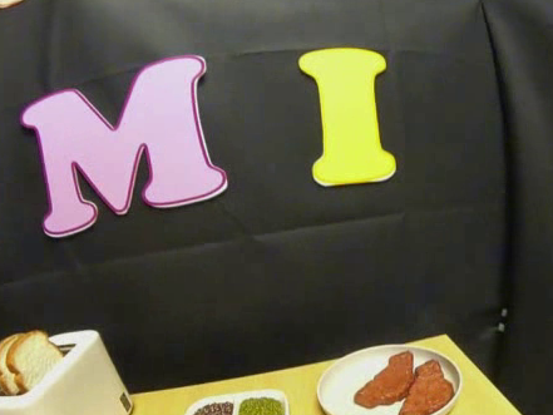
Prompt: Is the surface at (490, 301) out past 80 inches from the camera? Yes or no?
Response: No

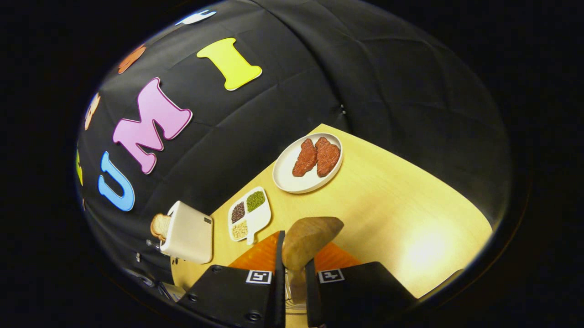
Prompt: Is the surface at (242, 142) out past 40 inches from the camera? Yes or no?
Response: No

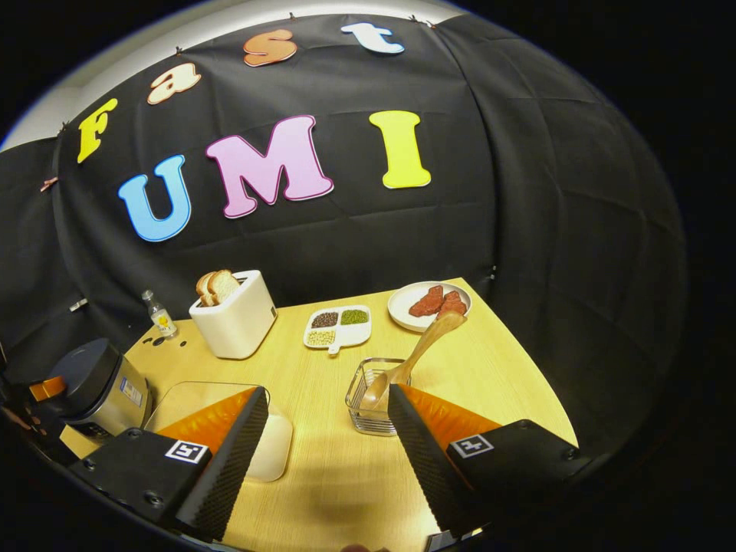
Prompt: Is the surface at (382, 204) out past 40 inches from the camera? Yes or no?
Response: No

